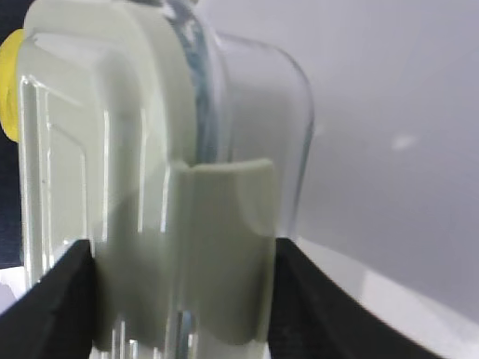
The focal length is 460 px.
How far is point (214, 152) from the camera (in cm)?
9.2
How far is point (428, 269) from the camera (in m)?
0.108
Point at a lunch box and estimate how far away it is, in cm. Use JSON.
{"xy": [128, 153], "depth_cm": 9.7}
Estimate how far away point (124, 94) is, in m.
0.095
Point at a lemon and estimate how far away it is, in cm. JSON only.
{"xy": [7, 83], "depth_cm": 25.1}
